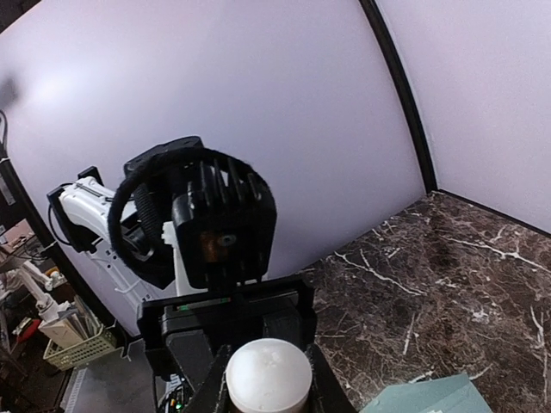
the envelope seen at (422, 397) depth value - 30.4 centimeters
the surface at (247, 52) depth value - 60.6 centimeters
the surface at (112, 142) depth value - 59.6 centimeters
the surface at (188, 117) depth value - 62.0 centimeters
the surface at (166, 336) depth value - 12.9 centimeters
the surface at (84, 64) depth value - 52.8 centimeters
